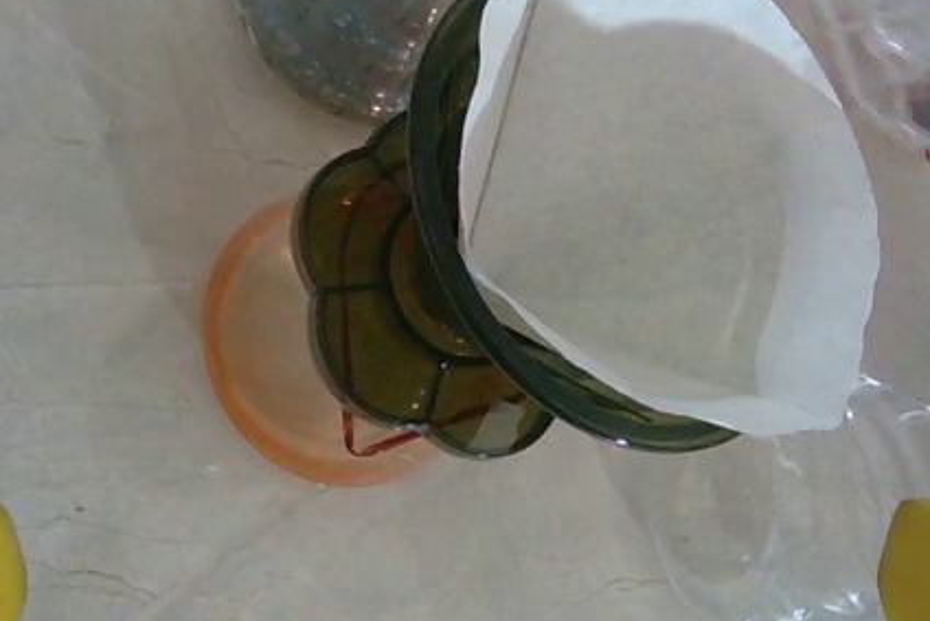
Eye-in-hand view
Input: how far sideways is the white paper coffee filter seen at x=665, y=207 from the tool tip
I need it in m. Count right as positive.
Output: 0.05
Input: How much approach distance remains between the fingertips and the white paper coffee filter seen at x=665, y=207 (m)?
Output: 0.12
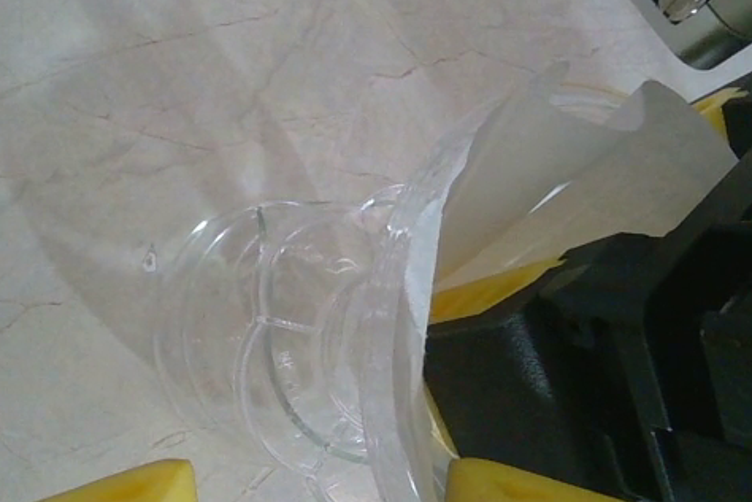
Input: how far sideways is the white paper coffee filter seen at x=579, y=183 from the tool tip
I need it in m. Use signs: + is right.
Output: 0.07
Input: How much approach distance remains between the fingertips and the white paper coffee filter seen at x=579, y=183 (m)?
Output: 0.09
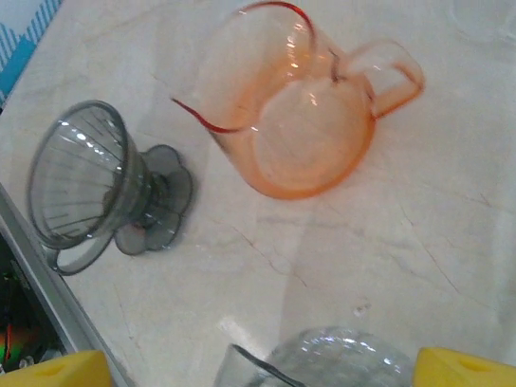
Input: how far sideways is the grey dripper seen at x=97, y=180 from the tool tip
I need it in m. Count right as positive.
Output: -0.13
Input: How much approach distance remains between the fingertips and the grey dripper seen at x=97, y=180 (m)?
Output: 0.22
